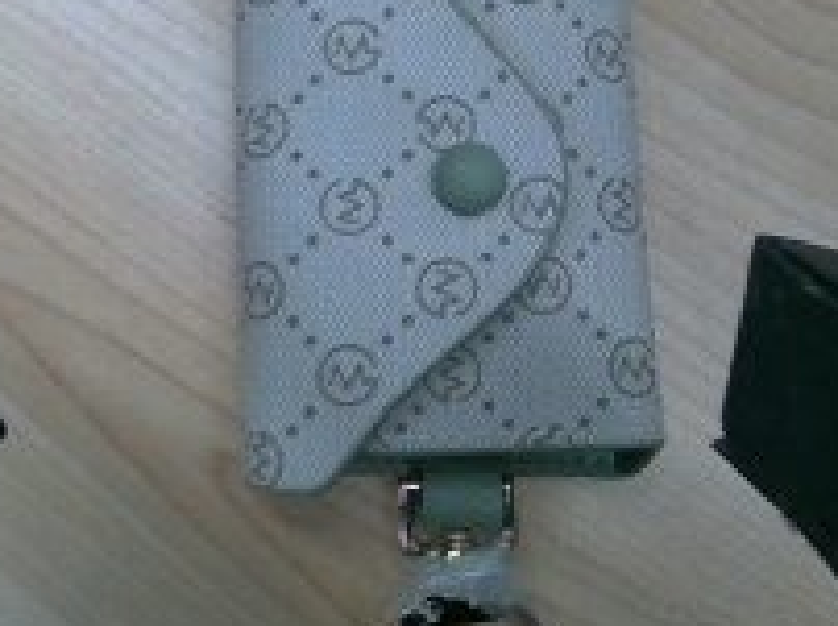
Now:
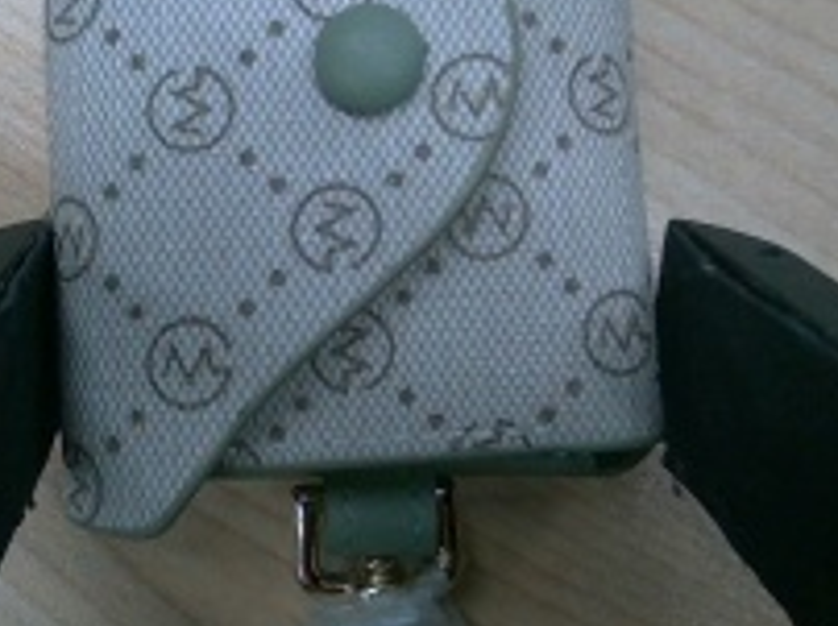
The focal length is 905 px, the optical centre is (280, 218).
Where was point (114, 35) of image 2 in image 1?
[297, 155]
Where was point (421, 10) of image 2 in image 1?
[503, 147]
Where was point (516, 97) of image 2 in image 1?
[564, 206]
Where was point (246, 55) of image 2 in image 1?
[386, 172]
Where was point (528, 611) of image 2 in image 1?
[562, 582]
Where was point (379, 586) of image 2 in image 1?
[460, 550]
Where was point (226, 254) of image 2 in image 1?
[369, 305]
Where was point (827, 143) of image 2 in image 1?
hidden
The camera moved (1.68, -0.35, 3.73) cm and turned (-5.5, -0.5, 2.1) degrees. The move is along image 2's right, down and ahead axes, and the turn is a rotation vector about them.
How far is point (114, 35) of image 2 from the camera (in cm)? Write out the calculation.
In image 1: (297, 155)
Lens distortion: small
With the camera's turn undone = (297, 155) rotated by (5.5, 0.5, -2.1) degrees = (301, 66)
Shift in x = 301 - 114 = 187 px
Pixels from centre = 301 - 280 = 21 px
Depth = (focal length * move right - pixels from centre * move ahead) / shift = (905 * 1.68 - 21 * 3.73) / 187 = (1520.4 - 78.33) / 187 = 1442.07 / 187 = 7.7 cm
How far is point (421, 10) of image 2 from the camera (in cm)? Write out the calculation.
In image 1: (503, 147)
Lens distortion: small
With the camera's turn undone = (503, 147) rotated by (5.5, 0.5, -2.1) degrees = (510, 50)
Shift in x = 510 - 421 = 89 px
Pixels from centre = 510 - 280 = 230 px
Depth = (focal length * move right - pixels from centre * move ahead) / shift = (905 * 1.68 - 230 * 3.73) / 89 = (1520.4 - 857.9) / 89 = 662.5 / 89 = 7.4 cm
